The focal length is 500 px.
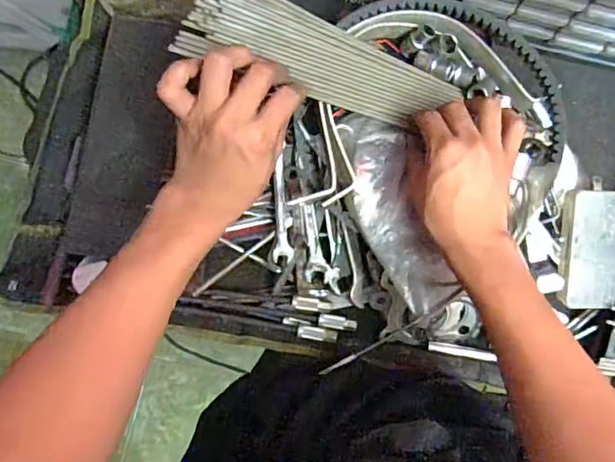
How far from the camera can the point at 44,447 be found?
333 millimetres

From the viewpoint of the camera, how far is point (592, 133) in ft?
1.708

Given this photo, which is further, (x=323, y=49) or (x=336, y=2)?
(x=336, y=2)

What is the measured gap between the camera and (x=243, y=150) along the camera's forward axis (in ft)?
1.241

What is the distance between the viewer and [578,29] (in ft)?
1.469

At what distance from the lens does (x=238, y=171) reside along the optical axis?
0.394 meters

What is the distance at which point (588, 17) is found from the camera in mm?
424

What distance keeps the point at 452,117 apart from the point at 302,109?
0.147 metres

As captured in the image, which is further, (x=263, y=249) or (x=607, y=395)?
(x=263, y=249)

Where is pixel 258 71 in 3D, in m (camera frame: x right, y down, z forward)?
(-0.035, -0.122, 0.381)

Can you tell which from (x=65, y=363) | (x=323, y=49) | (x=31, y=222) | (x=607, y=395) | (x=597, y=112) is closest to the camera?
(x=607, y=395)

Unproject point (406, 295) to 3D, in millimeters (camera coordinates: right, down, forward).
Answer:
(94, 59, 462)

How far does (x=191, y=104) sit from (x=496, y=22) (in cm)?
29.8

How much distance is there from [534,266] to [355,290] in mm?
208

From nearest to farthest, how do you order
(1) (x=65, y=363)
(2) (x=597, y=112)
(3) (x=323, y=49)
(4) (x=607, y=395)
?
(4) (x=607, y=395)
(1) (x=65, y=363)
(3) (x=323, y=49)
(2) (x=597, y=112)

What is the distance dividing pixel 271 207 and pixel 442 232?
0.191 metres

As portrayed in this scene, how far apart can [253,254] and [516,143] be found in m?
0.282

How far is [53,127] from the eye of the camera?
1.852 ft

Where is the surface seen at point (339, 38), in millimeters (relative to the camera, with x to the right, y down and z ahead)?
(30, -179, 450)

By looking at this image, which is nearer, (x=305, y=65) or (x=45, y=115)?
(x=305, y=65)

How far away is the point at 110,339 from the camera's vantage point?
37.3 centimetres

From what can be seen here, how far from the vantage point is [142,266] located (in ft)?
1.290

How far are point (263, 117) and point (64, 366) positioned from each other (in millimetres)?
208
